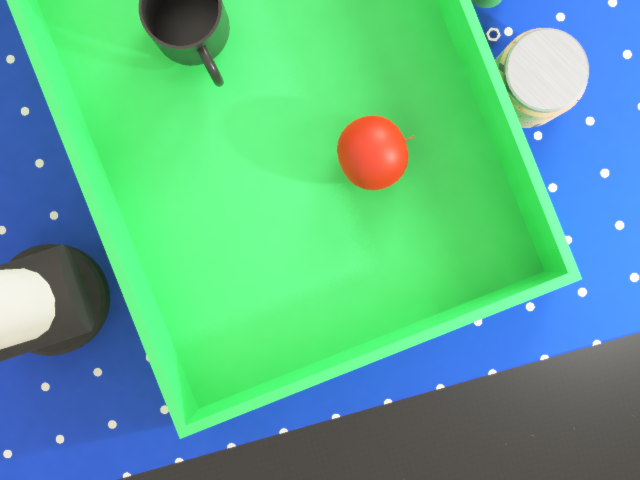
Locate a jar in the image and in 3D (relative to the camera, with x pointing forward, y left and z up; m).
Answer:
[543,74], at (1.110, -0.207, 0.153)

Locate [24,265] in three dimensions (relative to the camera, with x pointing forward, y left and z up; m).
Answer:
(1.090, 0.269, -0.023)

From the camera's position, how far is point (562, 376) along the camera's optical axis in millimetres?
1910

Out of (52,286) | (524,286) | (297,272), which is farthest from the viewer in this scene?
(297,272)

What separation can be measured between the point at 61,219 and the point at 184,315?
16.0cm

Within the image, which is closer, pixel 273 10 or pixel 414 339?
pixel 414 339

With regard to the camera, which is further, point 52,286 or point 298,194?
point 298,194

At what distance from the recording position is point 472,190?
122.6cm

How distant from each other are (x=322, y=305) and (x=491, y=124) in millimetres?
250

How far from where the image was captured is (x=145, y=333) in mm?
1108

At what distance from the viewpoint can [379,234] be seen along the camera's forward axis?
1226 mm

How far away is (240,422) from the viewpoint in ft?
4.024

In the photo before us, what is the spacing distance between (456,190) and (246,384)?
29.2cm

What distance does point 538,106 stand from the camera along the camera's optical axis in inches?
43.69

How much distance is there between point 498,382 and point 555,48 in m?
0.899

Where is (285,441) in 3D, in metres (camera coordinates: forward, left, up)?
(1.909, 0.055, -0.321)

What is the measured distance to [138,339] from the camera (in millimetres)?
1227

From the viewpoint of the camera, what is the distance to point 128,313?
48.33 inches
